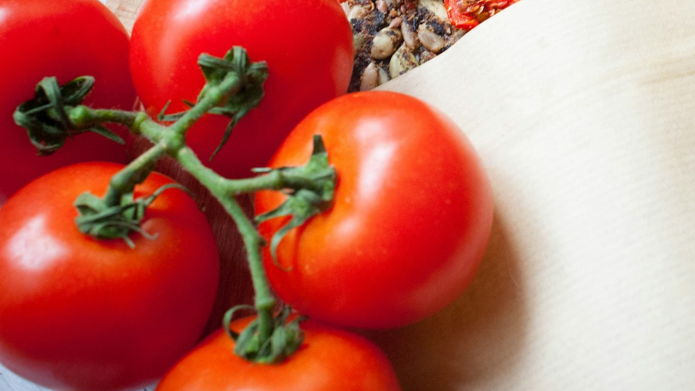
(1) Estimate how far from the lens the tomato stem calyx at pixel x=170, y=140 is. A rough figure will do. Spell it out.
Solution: Twenty-five centimetres
